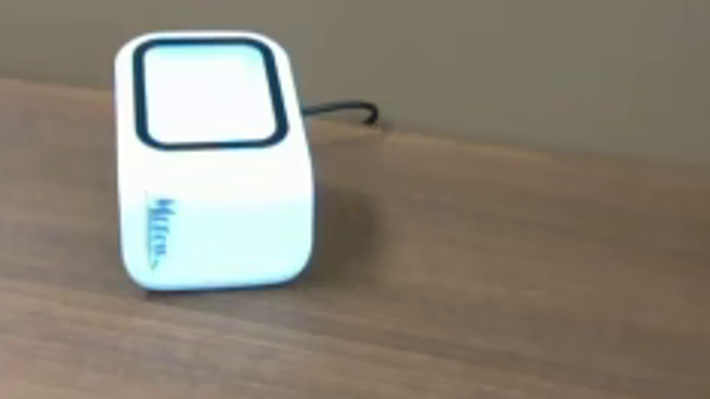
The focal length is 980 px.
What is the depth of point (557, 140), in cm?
62.8
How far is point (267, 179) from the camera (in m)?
0.449
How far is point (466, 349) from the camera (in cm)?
43.2
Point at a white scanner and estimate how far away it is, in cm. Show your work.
Location: (216, 158)
Endpoints: (120, 163), (310, 155)
Size in the image = √((310 - 120)² + (163 - 155)²) = 190 px
Physical size ≈ 8.7 cm
Depth = focal length · physical size / size in the image = 980 · 8.7 / 190 = 44.9 cm
